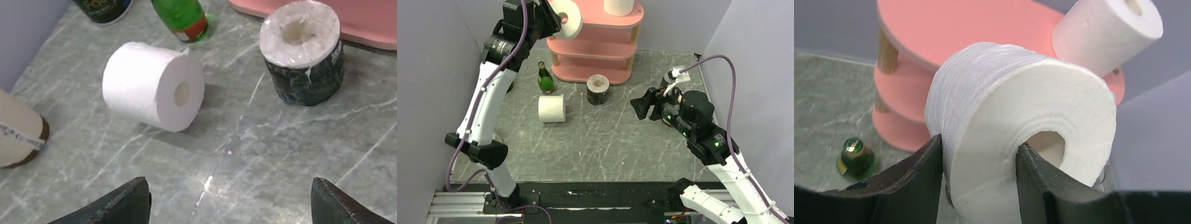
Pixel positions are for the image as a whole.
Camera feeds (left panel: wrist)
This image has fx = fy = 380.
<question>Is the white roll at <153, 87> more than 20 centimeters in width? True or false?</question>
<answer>False</answer>
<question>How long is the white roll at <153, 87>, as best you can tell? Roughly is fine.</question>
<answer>Roughly 15 centimeters</answer>
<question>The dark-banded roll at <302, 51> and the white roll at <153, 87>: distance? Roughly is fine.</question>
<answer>Roughly 19 centimeters</answer>
